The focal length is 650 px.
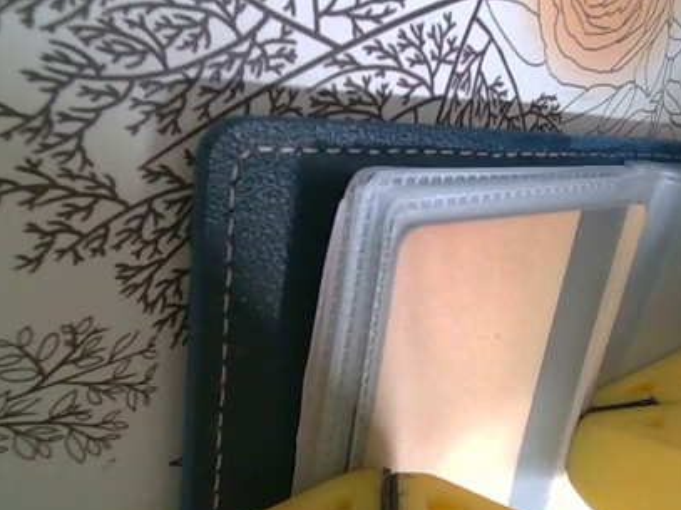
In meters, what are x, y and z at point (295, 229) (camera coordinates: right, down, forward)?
(-0.005, -0.003, 0.075)

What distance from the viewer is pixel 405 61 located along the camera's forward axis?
0.270 ft

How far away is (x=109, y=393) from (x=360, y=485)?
0.034 metres

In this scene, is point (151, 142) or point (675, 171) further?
point (675, 171)

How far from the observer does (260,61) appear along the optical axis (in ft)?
0.235

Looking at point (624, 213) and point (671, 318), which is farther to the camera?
point (671, 318)

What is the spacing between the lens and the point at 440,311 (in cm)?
8.7

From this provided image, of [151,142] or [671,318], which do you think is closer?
[151,142]

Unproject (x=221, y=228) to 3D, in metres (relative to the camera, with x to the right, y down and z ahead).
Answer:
(-0.013, -0.003, 0.071)

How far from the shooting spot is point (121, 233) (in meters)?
0.069

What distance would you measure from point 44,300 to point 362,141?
3.9 cm

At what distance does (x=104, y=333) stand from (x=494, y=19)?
0.064m

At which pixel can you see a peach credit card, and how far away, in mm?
[479, 348], 95 mm

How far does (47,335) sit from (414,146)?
4.8cm

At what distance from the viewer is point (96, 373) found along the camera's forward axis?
7.3cm

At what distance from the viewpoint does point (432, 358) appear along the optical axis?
0.295 feet

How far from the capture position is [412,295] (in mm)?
83

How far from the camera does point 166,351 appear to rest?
7.7 centimetres
